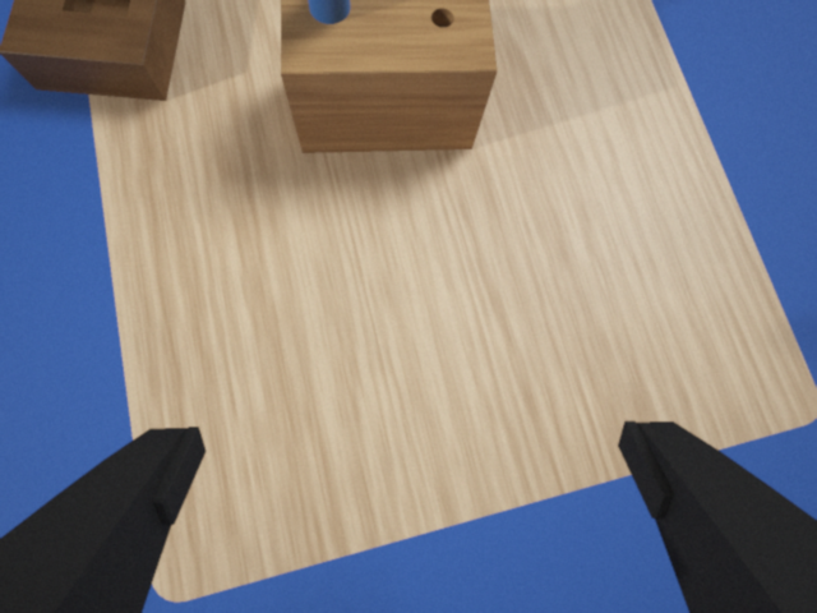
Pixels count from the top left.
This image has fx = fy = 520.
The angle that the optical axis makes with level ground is 76 deg.
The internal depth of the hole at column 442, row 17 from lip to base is 0.008 m.
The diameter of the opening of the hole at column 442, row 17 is 0.009 m.
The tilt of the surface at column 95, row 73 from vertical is 0 deg.
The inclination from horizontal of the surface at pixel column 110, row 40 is 0 deg.
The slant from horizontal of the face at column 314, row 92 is 90 deg.
